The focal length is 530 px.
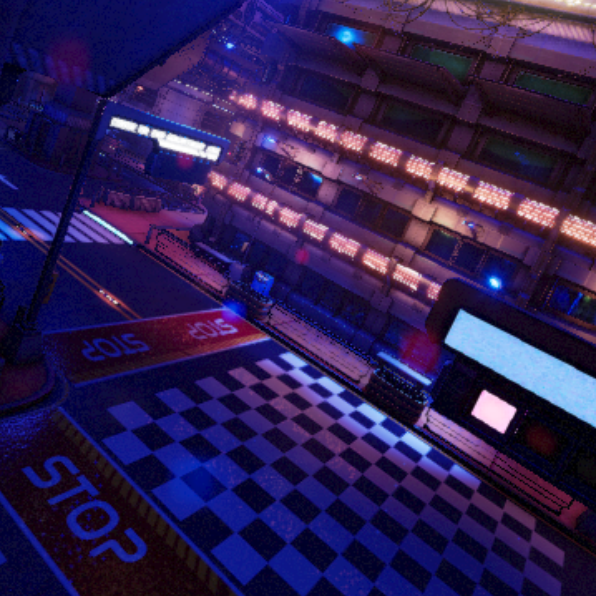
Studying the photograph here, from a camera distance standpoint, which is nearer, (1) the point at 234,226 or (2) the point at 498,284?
(2) the point at 498,284

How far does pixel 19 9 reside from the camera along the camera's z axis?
8.19 metres

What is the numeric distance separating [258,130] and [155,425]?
1841 centimetres

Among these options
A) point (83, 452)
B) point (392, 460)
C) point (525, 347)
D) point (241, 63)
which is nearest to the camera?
point (525, 347)

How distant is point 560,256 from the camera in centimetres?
2232

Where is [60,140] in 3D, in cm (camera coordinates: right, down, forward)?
(-1680, -1117, 3501)

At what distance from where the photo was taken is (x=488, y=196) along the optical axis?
2241 cm

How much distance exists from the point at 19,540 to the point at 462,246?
66.6 feet

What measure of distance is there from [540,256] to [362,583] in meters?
14.8

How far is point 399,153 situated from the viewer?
2393 centimetres

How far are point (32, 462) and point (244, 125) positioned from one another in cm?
2200

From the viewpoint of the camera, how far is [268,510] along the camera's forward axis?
13624 mm

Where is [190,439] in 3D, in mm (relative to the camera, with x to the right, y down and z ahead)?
(-2922, 3624, 14691)

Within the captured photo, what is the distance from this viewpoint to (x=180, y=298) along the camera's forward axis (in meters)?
23.3

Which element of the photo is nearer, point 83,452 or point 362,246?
point 83,452

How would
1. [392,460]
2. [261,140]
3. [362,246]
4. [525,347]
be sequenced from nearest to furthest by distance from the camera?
[525,347] → [392,460] → [362,246] → [261,140]

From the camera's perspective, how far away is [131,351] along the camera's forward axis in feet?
57.2

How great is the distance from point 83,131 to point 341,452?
30750 millimetres

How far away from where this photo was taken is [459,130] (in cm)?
2387

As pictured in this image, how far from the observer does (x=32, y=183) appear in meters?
29.7

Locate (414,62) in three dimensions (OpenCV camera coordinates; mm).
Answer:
(4545, -9293, 20063)

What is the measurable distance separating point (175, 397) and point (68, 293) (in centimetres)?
643
